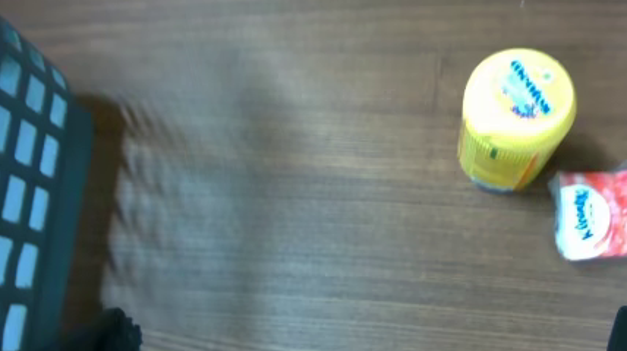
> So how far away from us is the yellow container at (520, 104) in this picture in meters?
About 0.235 m
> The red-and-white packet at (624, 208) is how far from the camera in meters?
About 0.273 m
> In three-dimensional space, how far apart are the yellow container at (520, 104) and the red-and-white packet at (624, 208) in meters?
About 0.099 m
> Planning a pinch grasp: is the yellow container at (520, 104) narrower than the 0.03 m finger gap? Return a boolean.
False
